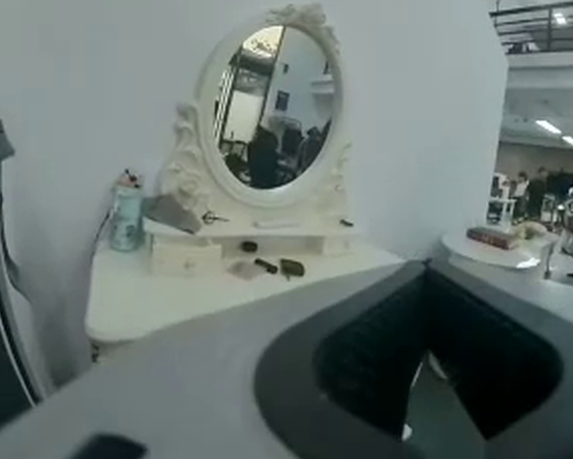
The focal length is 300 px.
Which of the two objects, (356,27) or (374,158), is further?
(374,158)

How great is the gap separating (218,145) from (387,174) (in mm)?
738

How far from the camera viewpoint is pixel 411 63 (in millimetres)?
1168

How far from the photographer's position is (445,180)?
1.563 m

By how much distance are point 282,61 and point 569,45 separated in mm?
3900

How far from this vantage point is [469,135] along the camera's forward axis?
156.6cm

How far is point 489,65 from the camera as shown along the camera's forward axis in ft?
4.884

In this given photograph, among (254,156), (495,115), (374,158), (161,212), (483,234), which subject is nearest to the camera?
(161,212)

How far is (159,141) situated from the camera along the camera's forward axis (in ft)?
2.946

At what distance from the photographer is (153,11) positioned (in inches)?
29.26

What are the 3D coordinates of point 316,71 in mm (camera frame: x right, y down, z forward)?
(80, -570, 1041)

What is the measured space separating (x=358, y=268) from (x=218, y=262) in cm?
45.0

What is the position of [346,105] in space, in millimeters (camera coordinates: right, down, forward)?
(209, -461, 1092)

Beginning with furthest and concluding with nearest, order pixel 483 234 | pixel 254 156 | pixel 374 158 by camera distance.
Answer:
pixel 483 234 → pixel 374 158 → pixel 254 156

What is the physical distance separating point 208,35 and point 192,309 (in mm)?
717

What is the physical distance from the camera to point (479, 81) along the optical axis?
4.818 feet

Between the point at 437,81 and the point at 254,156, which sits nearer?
the point at 254,156

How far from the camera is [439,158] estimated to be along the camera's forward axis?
1.474m

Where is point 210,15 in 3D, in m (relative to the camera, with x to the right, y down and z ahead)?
(-0.274, -0.591, 0.799)

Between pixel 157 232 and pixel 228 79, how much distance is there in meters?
0.489

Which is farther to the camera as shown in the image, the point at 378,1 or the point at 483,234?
the point at 483,234

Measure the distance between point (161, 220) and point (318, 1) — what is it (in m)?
0.865

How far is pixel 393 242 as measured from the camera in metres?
1.476
